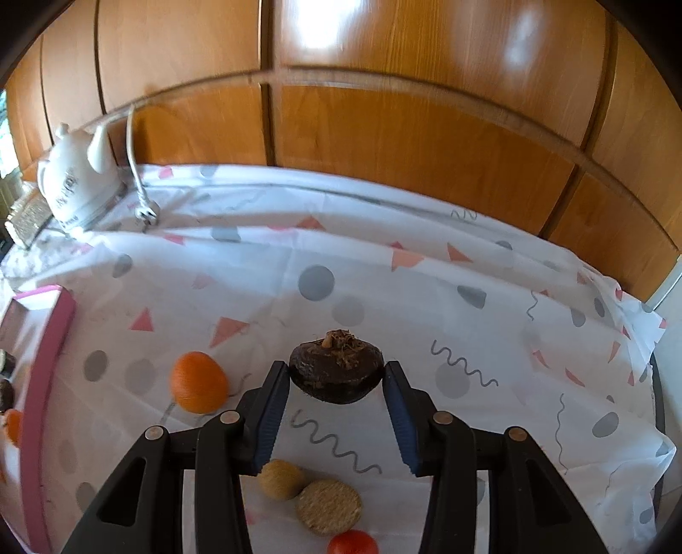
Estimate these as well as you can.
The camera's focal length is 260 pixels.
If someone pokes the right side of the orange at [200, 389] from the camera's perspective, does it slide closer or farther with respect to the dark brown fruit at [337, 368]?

farther

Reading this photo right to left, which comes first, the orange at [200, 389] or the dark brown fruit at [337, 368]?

the dark brown fruit

